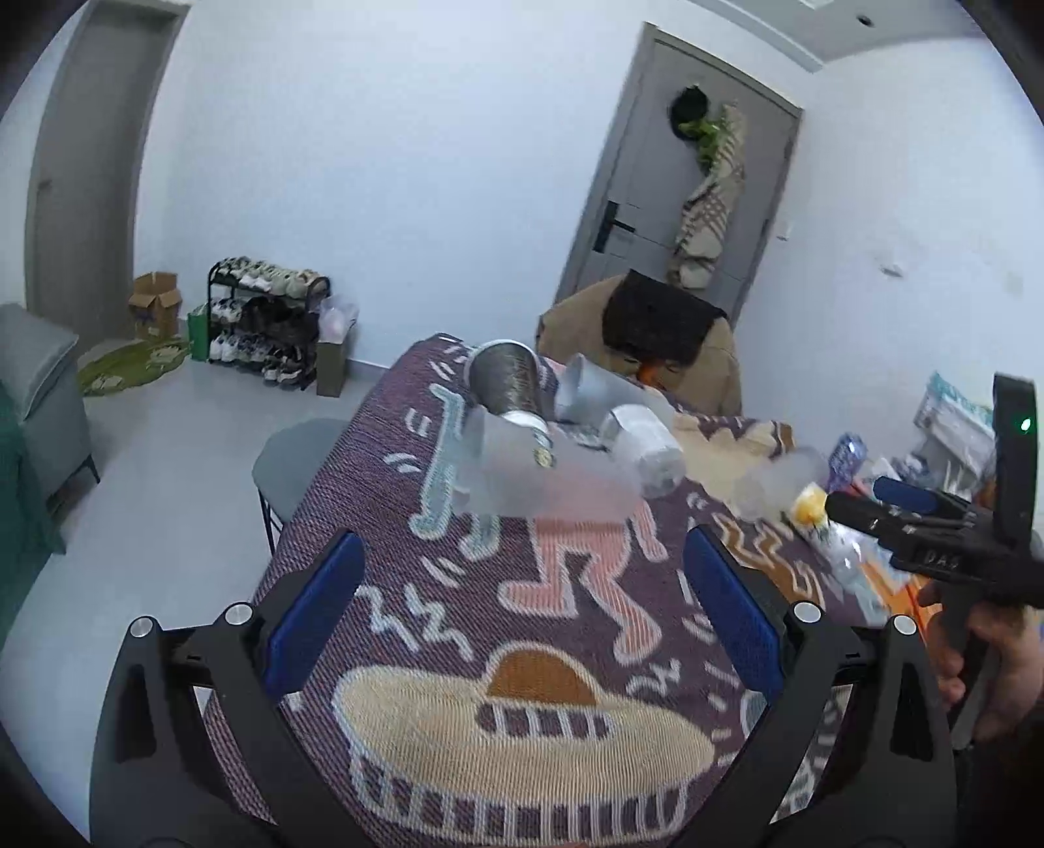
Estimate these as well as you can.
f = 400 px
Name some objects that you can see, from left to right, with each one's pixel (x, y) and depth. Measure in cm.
1. gray stool: [283, 472]; 72.5 cm
2. black shoe rack: [286, 320]; 156.7 cm
3. frosted plastic cup: [506, 468]; 28.4 cm
4. frosted plastic cup: [586, 392]; 47.1 cm
5. frosted plastic cup: [633, 434]; 41.9 cm
6. black cloth: [645, 319]; 103.8 cm
7. brown chair: [710, 385]; 93.1 cm
8. frosted plastic cup: [769, 490]; 41.3 cm
9. blue can: [850, 452]; 52.5 cm

